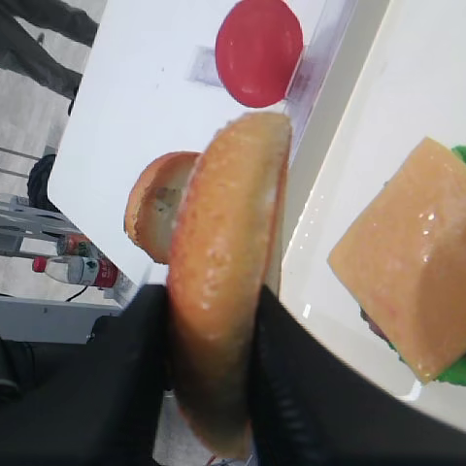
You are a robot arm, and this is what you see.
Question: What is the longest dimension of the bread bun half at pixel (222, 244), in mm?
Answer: 79

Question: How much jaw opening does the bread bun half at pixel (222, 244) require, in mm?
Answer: 22

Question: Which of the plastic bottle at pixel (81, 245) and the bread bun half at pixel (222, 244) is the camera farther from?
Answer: plastic bottle

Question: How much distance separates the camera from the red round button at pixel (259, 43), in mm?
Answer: 349

